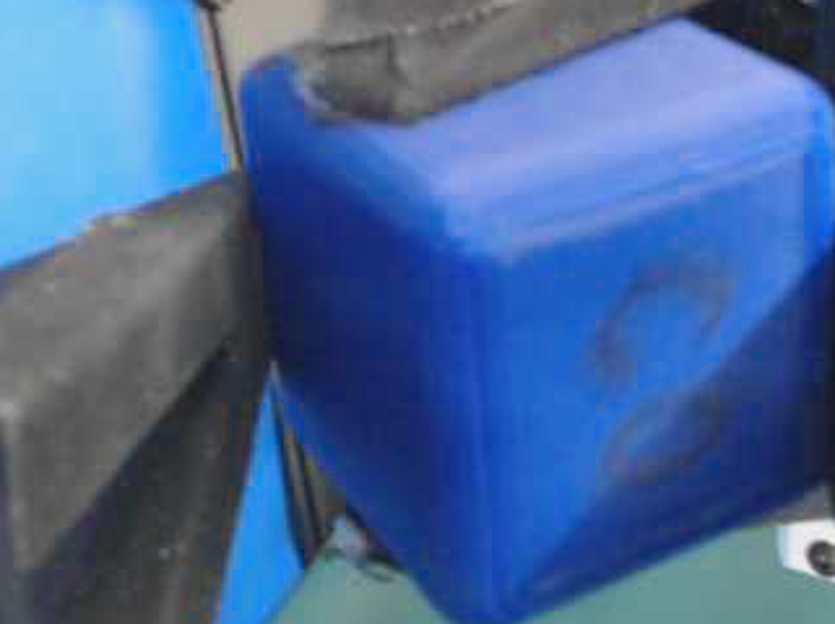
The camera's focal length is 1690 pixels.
the blue block at (x=550, y=292) distance to camera ... 4.8 in.
the blue block at (x=550, y=292) grasp width ... 1.9 in.
